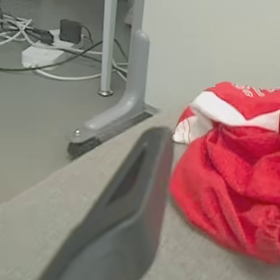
The garment near (x=257, y=191) is at a depth of 1.0 ft.
The picture puts point (x=27, y=59) at a depth of 4.7 ft.
Checking point (x=7, y=162) against point (x=81, y=35), the one with less depth is point (x=7, y=162).
A string stretched from the garment near (x=257, y=191) to point (x=43, y=43) would measure 4.3 ft.
Point (x=205, y=257) has a depth from the camera of 1.0 ft.
Out of point (x=85, y=7) and point (x=85, y=39), closest to the camera is point (x=85, y=39).
The distance from the camera to point (x=43, y=43) is 5.0 ft.
Measured point to point, point (x=85, y=7) and point (x=85, y=39) are 1.2 ft apart.
